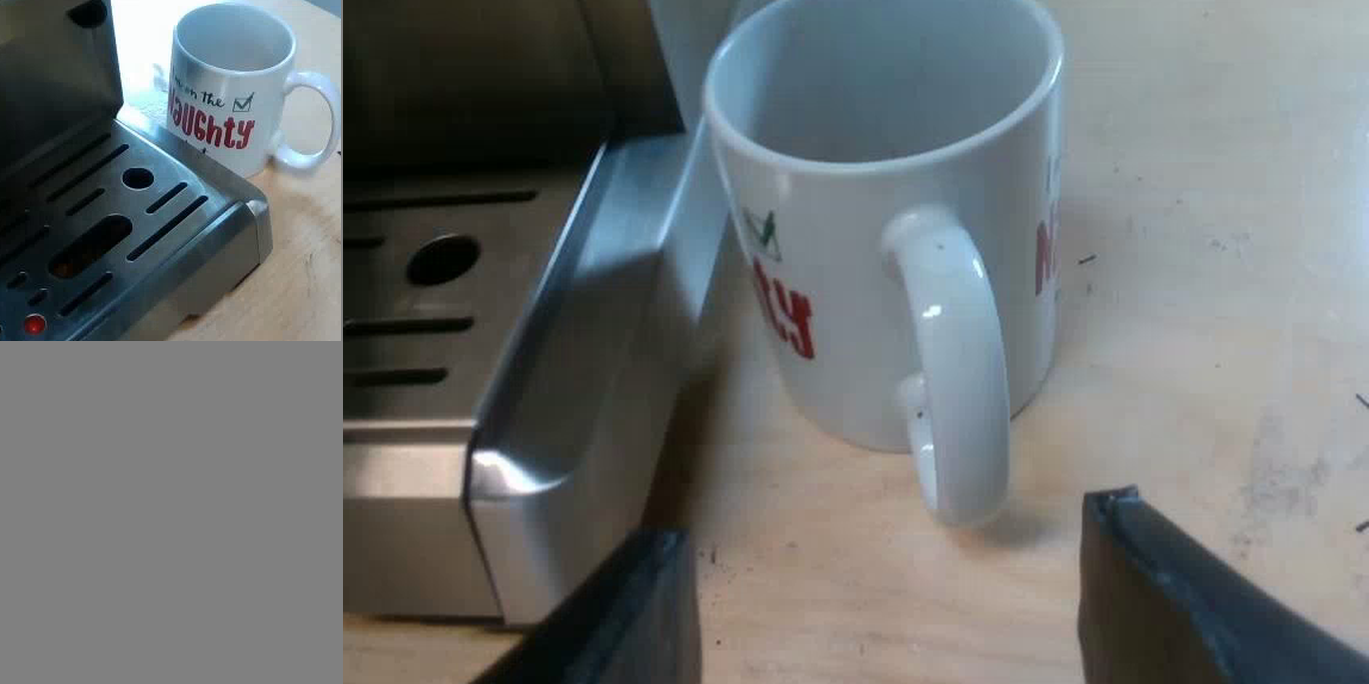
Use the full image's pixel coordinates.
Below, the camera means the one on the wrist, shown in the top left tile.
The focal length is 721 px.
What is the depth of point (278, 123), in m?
0.495
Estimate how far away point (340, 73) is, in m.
0.611
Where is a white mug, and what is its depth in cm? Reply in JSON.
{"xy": [228, 85], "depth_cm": 44.5}
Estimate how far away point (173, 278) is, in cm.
38.0
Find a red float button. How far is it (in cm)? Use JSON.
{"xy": [35, 324], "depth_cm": 35.1}
